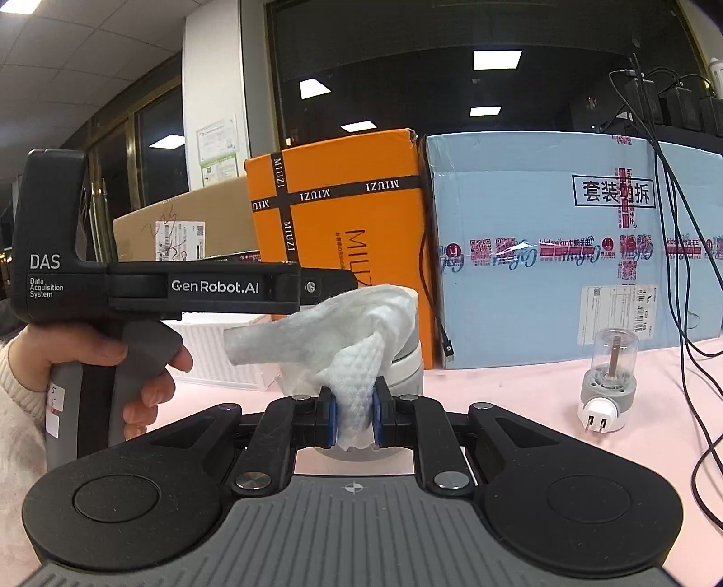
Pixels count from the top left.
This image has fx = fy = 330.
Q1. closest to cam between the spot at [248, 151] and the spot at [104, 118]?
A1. The spot at [248, 151].

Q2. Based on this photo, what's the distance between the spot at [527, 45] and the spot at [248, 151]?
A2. 305.9 cm.

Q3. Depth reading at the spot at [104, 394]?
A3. 13.9 cm.

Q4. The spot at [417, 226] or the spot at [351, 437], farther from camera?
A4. The spot at [417, 226].

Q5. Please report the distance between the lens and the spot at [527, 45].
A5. 236.3 cm.

